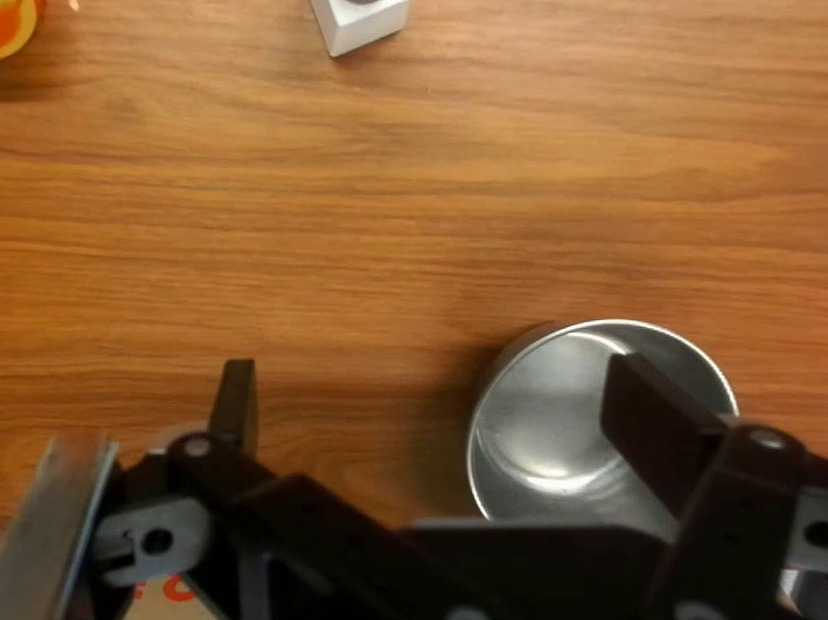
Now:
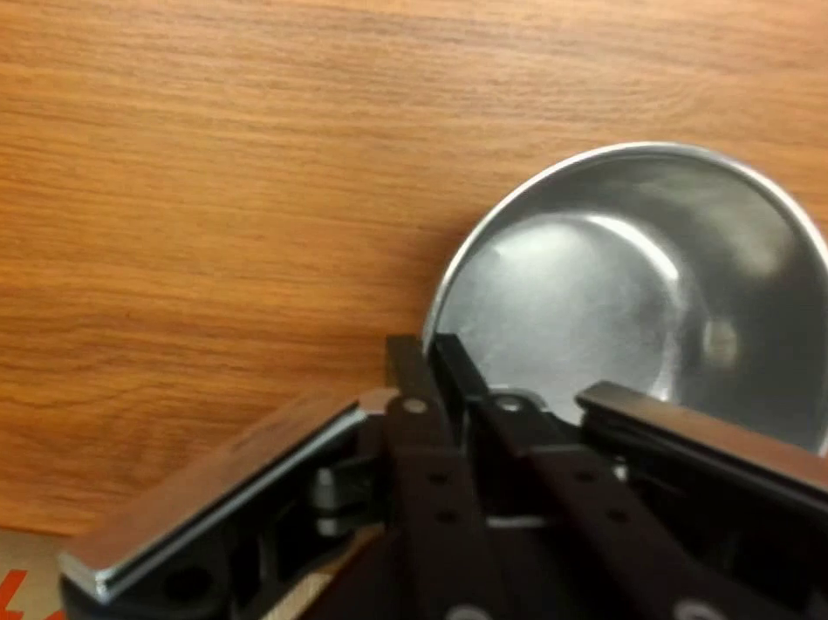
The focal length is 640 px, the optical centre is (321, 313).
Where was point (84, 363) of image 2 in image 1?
[268, 421]
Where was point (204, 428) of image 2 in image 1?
[353, 458]
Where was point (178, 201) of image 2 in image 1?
[329, 312]
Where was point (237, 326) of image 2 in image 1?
[373, 390]
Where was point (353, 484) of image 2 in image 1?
on the gripper
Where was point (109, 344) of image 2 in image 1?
[285, 408]
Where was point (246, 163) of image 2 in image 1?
[375, 284]
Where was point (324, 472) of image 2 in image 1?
on the gripper
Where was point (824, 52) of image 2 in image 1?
[772, 185]
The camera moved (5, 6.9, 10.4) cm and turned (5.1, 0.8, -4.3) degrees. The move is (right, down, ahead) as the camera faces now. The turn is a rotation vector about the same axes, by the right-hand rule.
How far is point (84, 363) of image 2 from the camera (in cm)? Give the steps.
Same point in image 1: (268, 421)
Lens distortion: small
Without the rotation = (268, 421) rotated by (-5.1, -0.8, 4.3) degrees = (248, 476)
Parallax in x = 248 - 84 = 164 px
Pixels from centre = 248 - 321 = -73 px
Depth = (focal length · move right - pixels from centre · move ahead) / parallax = (640 · 5 - (-73) · 10.4) / 164 = (3200 - (-759.2)) / 164 = 3959.2 / 164 = 24.1 cm
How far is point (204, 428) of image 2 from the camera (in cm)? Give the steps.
Same point in image 1: (353, 458)
Lens distortion: small
Without the rotation = (353, 458) rotated by (-5.1, -0.8, 4.3) degrees = (331, 521)
Parallax in x = 331 - 204 = 127 px
Pixels from centre = 331 - 321 = 10 px
Depth = (focal length · move right - pixels from centre · move ahead) / parallax = (640 · 5 - 10 · 10.4) / 127 = (3200 - 104) / 127 = 3096 / 127 = 24.4 cm
